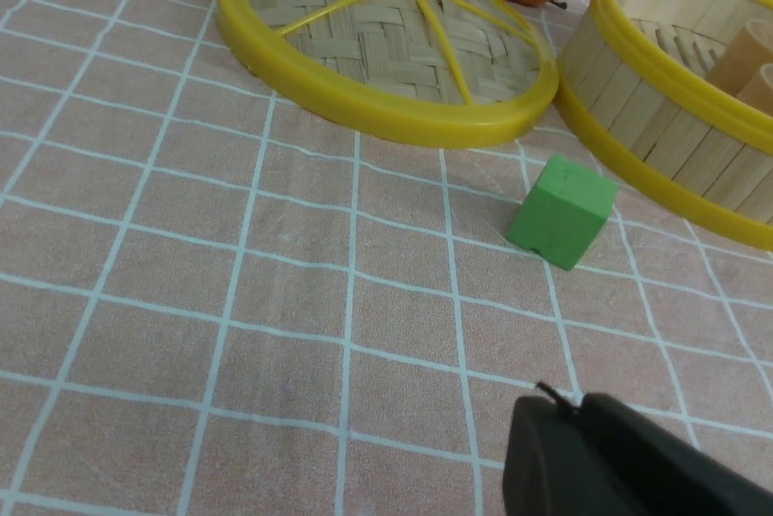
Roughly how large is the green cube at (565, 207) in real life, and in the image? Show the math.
Real span ≈ 4.7 cm
Opposite edges: (540, 255), (587, 168)
Span in the image = √((587 - 540)² + (255 - 168)²) = 99 px
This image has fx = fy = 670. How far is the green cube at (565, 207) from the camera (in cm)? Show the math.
Depth = focal length × real span / span in the image = 670 × 4.7 / 99 = 31.8 cm
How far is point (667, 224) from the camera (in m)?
0.373
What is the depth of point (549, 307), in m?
0.305
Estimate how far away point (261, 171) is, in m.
0.322
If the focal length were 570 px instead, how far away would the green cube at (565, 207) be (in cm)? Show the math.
Depth = focal length × real span / span in the image = 570 × 4.7 / 99 = 27.1 cm
